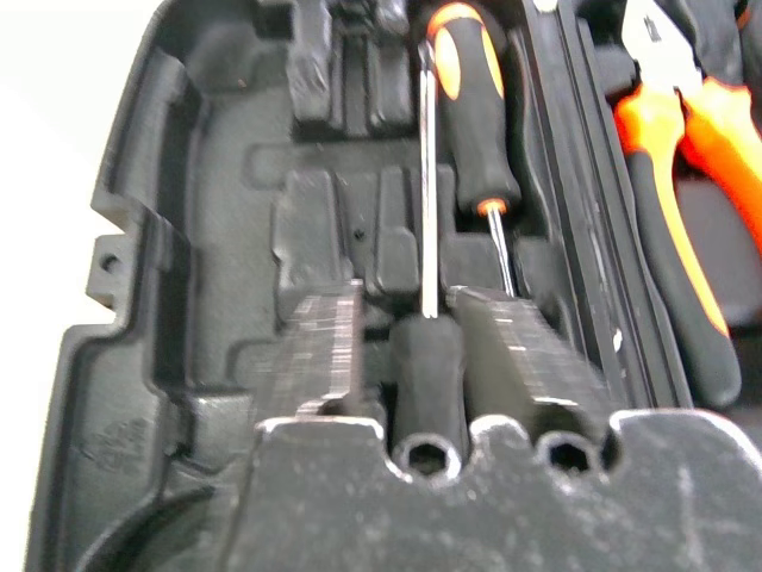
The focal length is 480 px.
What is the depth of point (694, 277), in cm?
12.8
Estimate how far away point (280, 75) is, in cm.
18.6
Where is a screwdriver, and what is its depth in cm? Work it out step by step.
Location: (472, 100)
Edge pixels: (453, 155), (505, 145)
Apparent size = sqrt((505 - 453)^2 + (155 - 145)^2) = 53 px
Actual size: about 1.7 cm
Depth = focal length * actual size / apparent size = 480 * 1.7 / 53 = 15.4 cm
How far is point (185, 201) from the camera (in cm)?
16.2
